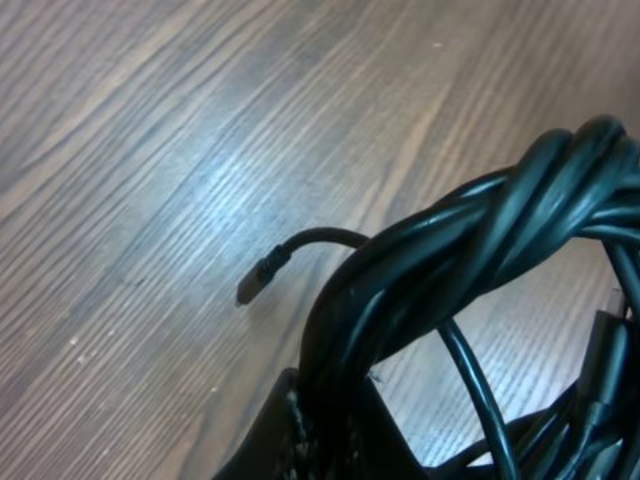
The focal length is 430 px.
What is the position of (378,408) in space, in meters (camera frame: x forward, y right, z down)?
(0.074, 0.010, 0.029)

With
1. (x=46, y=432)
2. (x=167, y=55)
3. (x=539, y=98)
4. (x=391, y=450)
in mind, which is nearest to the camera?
(x=391, y=450)

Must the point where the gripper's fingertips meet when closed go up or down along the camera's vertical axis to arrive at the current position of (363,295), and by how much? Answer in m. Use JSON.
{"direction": "up", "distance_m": 0.024}

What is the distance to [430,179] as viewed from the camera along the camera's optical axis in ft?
0.906

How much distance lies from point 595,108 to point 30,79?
14.32 inches

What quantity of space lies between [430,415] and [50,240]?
241 mm

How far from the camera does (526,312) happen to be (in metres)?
0.275

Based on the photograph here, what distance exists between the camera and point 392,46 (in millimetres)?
283

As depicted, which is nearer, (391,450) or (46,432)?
(391,450)

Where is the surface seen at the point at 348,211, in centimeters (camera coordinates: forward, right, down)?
(26.7, 1.8, -1.8)

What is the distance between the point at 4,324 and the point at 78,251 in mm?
53

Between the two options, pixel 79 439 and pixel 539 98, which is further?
pixel 539 98

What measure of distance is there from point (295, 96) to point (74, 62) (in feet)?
0.425

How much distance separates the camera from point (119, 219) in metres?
0.249

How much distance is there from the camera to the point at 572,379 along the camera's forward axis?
0.274 m

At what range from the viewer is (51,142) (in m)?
0.249

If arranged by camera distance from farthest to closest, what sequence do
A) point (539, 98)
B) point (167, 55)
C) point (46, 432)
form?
point (539, 98), point (167, 55), point (46, 432)

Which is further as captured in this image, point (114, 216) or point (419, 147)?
point (419, 147)

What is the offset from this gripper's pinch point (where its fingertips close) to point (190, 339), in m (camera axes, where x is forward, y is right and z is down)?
(0.152, -0.076, 0.022)

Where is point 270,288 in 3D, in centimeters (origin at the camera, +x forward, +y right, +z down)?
(25.6, -2.9, 2.8)

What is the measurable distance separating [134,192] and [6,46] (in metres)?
0.111

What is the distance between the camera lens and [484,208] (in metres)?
0.075

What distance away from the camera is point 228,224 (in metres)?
0.257

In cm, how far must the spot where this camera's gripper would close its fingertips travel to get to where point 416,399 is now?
18.5

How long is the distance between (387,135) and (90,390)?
0.744 feet

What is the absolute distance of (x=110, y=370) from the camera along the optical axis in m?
0.240

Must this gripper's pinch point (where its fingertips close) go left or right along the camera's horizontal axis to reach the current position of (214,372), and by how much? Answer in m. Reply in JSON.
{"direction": "left", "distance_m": 0.062}
